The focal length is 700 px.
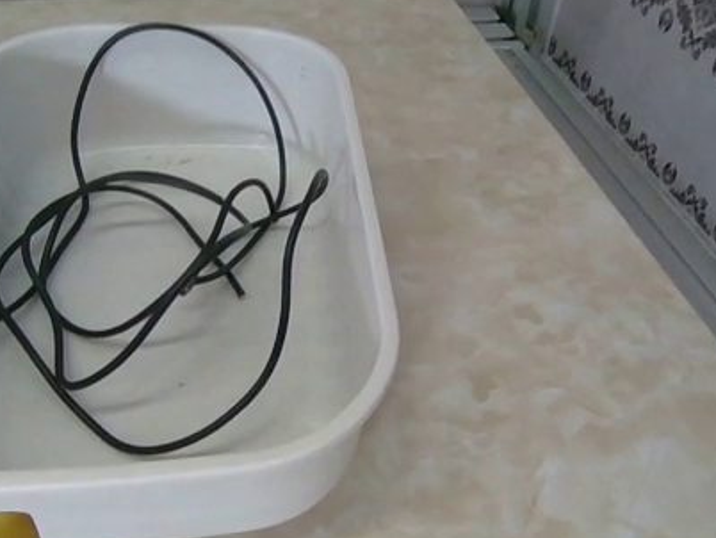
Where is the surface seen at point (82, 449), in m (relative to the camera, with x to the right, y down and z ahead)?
(-0.096, 0.064, 0.248)

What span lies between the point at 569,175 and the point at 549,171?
11mm

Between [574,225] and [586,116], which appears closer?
[574,225]

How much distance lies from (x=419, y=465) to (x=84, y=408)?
124 mm

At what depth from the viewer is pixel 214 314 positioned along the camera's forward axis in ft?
0.973

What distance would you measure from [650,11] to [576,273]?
230mm

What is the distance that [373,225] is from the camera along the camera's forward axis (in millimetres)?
246

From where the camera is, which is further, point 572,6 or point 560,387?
point 572,6

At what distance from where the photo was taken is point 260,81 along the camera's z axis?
1.171ft

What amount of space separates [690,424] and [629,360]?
36 millimetres

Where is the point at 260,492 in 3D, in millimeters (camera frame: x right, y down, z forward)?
(-27, 62, 193)

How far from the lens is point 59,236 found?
0.323 meters

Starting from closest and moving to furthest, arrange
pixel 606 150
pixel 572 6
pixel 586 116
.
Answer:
pixel 606 150 → pixel 586 116 → pixel 572 6

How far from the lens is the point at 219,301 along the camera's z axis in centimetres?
30.2

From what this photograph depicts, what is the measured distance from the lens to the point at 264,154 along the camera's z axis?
37.3cm

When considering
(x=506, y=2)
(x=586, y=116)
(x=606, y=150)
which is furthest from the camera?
(x=506, y=2)

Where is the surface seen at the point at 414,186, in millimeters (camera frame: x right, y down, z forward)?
(30, -44, 372)

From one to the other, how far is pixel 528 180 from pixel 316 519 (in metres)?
0.223

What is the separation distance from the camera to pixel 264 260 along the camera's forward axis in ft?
1.053

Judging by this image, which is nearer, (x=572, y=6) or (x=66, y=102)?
(x=66, y=102)

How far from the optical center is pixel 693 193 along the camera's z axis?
0.436 meters

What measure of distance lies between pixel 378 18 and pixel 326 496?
376 mm

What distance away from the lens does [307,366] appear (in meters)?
0.279
